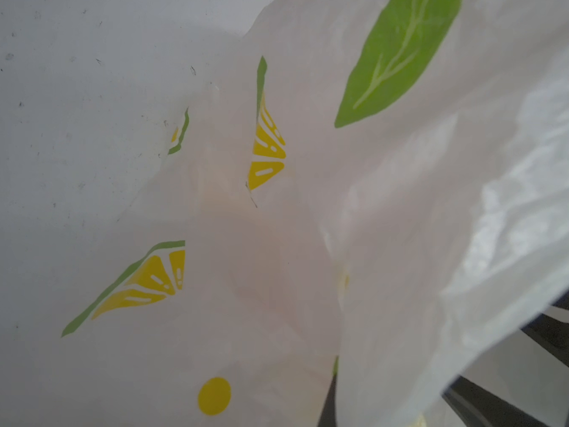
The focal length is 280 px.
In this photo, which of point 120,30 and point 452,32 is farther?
point 120,30

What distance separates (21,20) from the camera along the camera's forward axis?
278 millimetres

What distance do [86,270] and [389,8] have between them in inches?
9.35

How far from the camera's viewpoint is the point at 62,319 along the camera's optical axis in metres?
0.207

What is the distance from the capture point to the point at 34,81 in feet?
0.855

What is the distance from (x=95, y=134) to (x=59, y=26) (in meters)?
0.111

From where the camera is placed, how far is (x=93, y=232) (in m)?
0.231

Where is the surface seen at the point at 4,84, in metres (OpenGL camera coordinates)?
(-0.215, 0.095, -0.254)

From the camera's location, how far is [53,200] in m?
0.232

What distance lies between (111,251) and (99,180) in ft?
0.183

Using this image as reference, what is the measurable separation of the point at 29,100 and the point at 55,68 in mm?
36

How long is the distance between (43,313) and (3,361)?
2.8 centimetres

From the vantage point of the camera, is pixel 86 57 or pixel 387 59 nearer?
pixel 387 59

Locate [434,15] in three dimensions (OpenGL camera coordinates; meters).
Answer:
(0.035, 0.043, -0.061)

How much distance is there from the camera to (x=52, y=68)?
269 mm

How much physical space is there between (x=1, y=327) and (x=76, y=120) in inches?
5.83

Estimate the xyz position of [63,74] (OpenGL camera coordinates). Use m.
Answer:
(-0.184, 0.111, -0.269)

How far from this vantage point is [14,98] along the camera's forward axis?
25.2 centimetres

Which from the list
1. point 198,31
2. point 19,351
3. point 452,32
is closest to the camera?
point 452,32

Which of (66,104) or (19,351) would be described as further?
(66,104)

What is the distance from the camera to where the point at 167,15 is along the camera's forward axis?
326 mm

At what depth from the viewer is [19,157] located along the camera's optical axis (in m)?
0.237

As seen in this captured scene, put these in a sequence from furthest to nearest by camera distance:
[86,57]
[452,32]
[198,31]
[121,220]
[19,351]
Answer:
[198,31] → [86,57] → [121,220] → [19,351] → [452,32]
